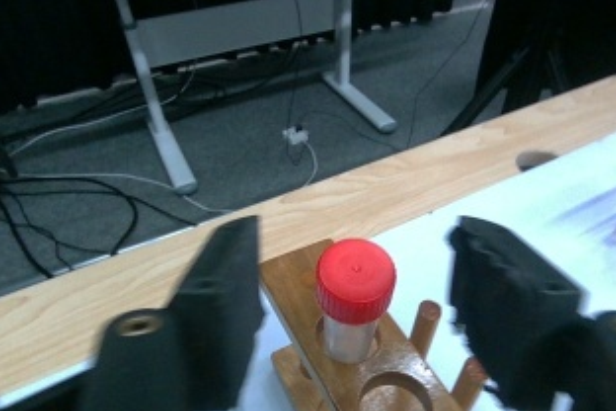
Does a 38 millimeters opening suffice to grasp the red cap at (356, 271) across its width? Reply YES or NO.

YES

